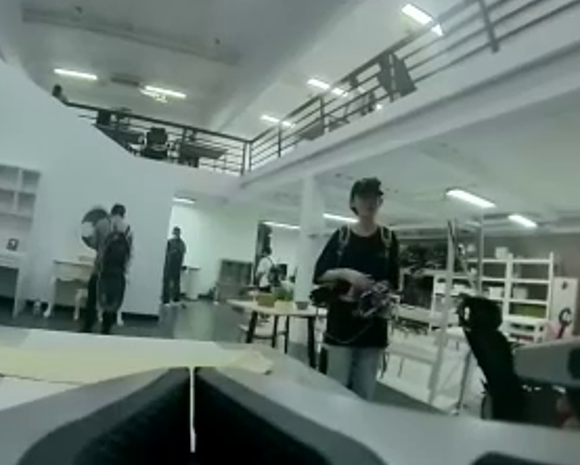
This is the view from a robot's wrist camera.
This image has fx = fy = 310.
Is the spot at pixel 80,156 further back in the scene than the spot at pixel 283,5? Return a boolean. False
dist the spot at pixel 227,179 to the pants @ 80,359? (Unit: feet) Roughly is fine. 19
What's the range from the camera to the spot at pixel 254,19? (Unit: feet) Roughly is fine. 18
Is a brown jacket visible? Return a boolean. False
